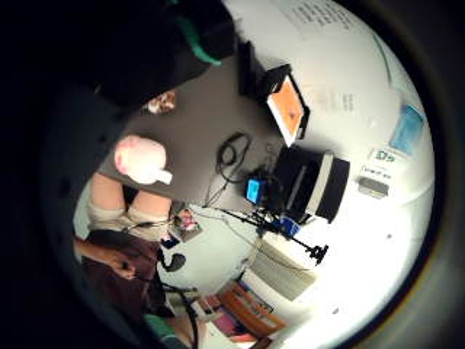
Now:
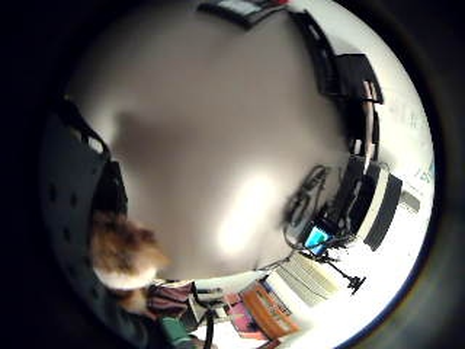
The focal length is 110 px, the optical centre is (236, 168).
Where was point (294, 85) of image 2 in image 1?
[218, 89]
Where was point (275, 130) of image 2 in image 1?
[206, 105]
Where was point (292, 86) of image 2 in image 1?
[217, 89]
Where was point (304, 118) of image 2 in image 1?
[224, 103]
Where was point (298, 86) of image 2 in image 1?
[221, 89]
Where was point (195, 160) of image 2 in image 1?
[176, 110]
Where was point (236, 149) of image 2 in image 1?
[189, 109]
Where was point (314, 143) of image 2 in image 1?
[233, 116]
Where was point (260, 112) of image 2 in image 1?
[200, 99]
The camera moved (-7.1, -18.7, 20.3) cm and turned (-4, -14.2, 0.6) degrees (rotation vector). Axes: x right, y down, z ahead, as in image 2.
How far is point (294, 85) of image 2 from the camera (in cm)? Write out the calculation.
Same point in image 1: (218, 89)
Lens distortion: too large to triangulate
Depth by eye ~ 12.8 cm
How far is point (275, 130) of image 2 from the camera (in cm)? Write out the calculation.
Same point in image 1: (206, 105)
Lens distortion: too large to triangulate
Depth by eye ~ 13.5 cm
